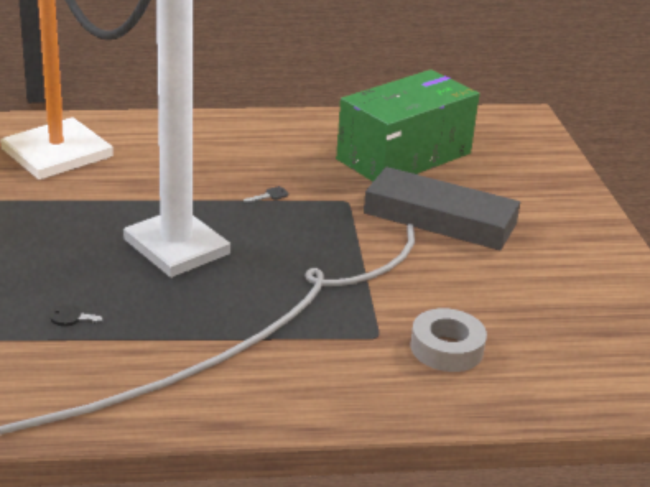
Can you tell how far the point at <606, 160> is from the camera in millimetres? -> 2790
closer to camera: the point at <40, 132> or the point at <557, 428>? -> point at <557, 428>
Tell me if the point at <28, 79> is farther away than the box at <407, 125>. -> Yep.
